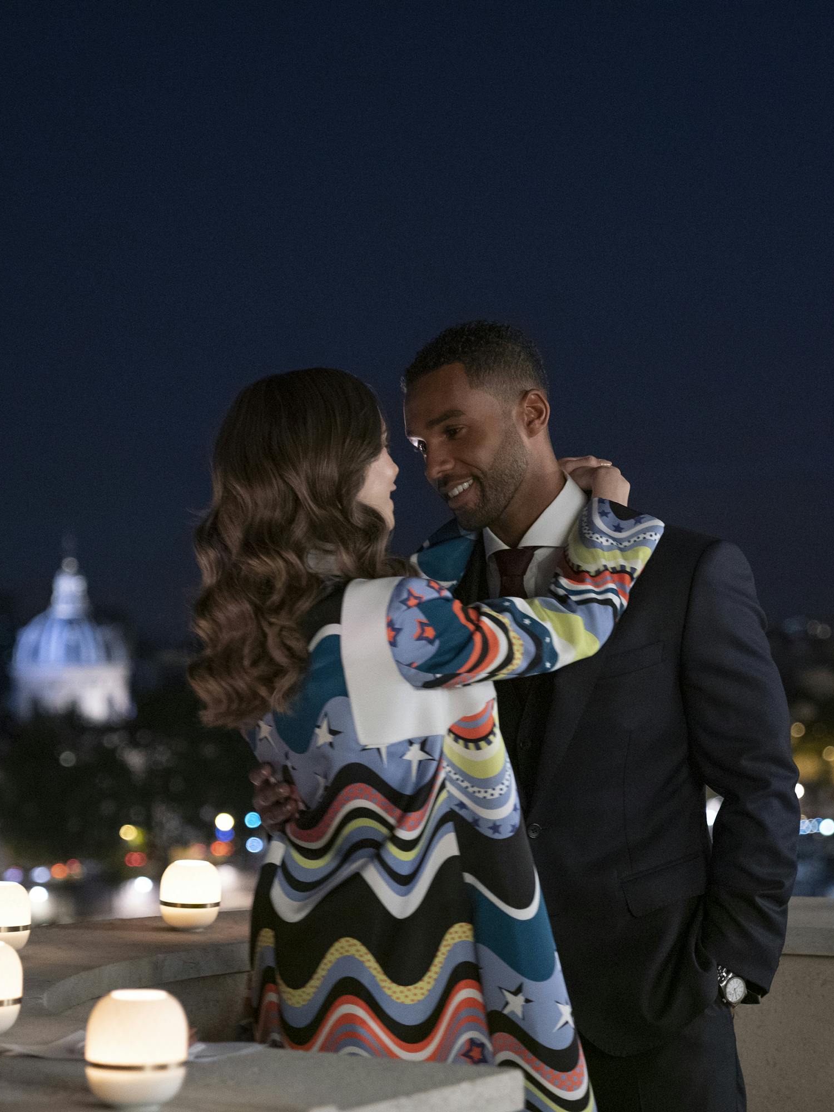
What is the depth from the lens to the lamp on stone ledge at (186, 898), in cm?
432.0
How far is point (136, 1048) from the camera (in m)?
2.309
